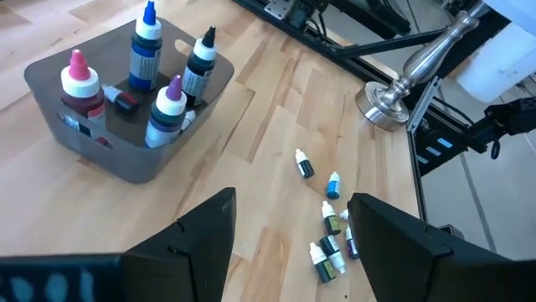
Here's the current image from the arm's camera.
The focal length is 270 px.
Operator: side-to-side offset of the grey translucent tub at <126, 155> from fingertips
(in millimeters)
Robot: 149 mm to the left
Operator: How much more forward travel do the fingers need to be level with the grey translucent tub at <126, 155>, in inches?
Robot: 5.7 in
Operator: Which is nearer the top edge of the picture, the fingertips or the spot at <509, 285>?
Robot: the fingertips
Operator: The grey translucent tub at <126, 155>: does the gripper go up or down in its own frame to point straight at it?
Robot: down
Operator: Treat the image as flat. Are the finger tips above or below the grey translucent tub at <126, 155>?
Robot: below
